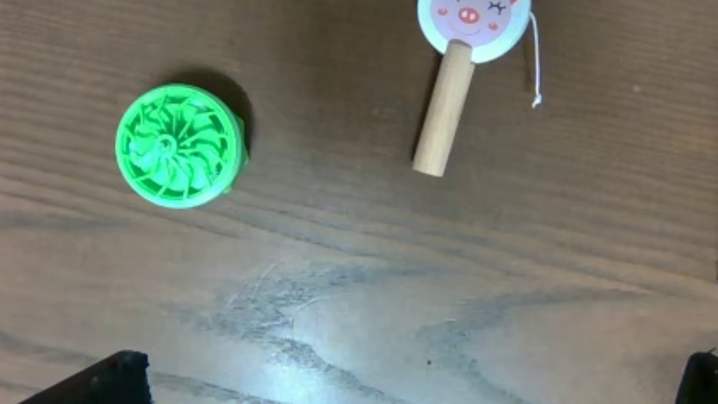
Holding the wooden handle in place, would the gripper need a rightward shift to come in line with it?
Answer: yep
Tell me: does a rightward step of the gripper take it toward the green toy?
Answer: nope
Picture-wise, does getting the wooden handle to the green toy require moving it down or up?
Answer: down
